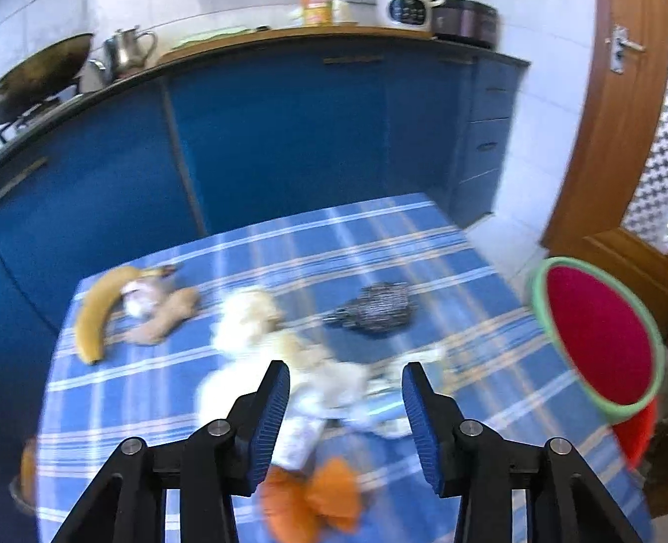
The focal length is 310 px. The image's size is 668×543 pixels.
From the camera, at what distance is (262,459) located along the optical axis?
77 mm

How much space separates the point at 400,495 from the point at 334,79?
64.8 centimetres

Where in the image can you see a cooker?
(464, 20)

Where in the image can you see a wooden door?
(654, 113)

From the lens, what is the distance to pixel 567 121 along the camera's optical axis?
0.836 meters

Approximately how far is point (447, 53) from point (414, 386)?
2.882 feet

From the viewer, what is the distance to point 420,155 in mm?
816

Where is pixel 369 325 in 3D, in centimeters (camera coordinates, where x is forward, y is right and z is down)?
(25.4, 3.0, 4.5)

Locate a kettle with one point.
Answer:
(129,49)

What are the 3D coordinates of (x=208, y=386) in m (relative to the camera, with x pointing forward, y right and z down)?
(0.193, -0.089, 0.079)

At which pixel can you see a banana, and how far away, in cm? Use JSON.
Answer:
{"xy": [99, 309], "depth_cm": 28.3}

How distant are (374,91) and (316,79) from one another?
158 millimetres

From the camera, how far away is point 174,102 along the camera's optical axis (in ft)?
1.259

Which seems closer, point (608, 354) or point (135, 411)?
point (135, 411)

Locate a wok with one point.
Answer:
(32, 81)

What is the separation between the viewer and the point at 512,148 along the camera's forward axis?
110.8 cm

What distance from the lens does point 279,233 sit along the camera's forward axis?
0.390 metres

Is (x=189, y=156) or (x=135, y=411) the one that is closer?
(x=135, y=411)

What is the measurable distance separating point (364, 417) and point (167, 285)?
0.256m

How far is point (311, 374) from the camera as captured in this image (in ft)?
0.621

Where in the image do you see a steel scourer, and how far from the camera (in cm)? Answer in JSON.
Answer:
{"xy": [373, 309], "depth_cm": 25.1}

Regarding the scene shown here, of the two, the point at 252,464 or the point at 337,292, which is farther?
the point at 337,292

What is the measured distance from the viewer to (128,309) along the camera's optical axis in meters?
0.282
